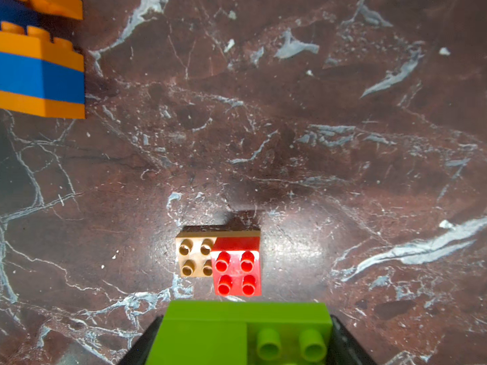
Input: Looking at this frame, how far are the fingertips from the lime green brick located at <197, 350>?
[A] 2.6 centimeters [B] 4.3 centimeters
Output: A
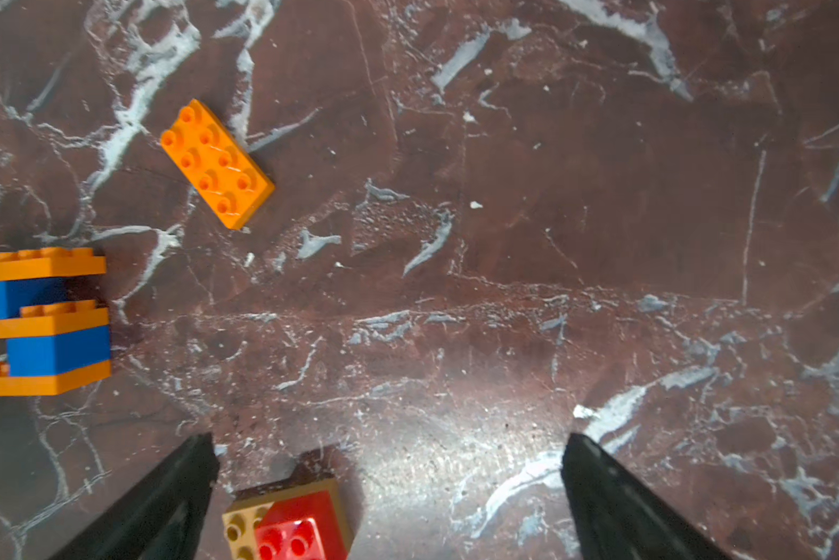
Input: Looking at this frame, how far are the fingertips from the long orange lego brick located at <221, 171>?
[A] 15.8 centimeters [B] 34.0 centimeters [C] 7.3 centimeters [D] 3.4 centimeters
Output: A
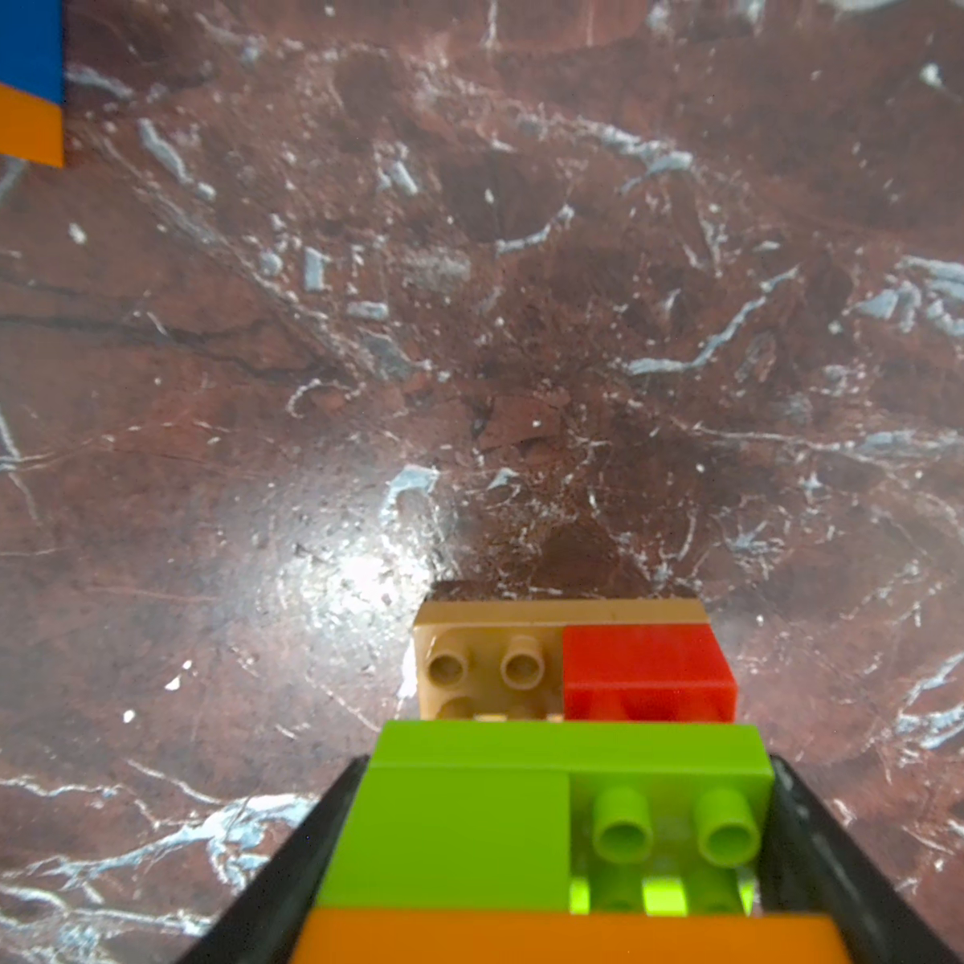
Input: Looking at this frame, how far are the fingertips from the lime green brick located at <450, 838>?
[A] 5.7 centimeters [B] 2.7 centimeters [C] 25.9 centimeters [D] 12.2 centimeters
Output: B
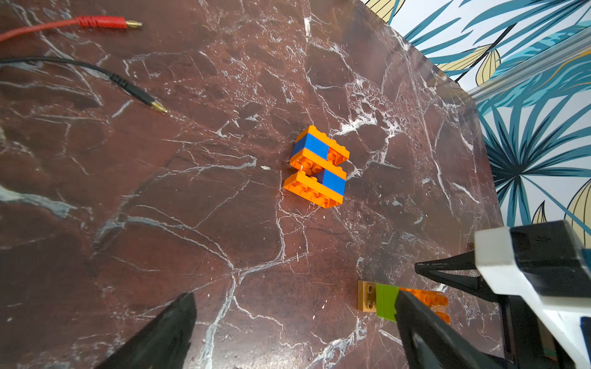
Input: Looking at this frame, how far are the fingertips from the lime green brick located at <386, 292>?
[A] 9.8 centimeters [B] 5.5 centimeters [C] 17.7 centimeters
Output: C
